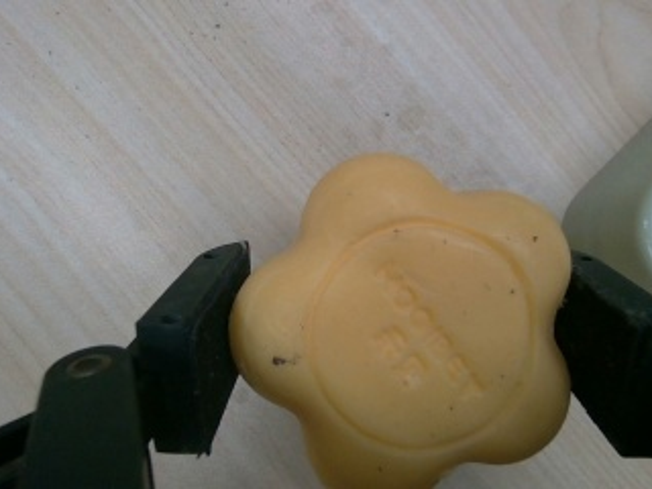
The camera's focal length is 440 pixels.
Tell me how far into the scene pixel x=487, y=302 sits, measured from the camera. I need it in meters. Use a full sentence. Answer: From where the picture was taken, pixel x=487, y=302 is about 0.072 meters away.
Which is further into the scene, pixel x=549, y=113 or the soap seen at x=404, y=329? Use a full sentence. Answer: Seen from the camera, of pixel x=549, y=113 and the soap seen at x=404, y=329 the further one is pixel x=549, y=113.
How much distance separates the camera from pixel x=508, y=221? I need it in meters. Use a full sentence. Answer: Pixel x=508, y=221 is at a depth of 0.075 meters.
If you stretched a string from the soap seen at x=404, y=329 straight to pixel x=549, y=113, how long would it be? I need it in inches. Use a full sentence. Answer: The straight-line distance between the soap seen at x=404, y=329 and pixel x=549, y=113 is 4.2 inches.
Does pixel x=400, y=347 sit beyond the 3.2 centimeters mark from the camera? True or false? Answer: True
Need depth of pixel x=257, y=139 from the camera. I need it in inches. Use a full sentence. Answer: The z-distance from the camera to pixel x=257, y=139 is 5.3 inches.
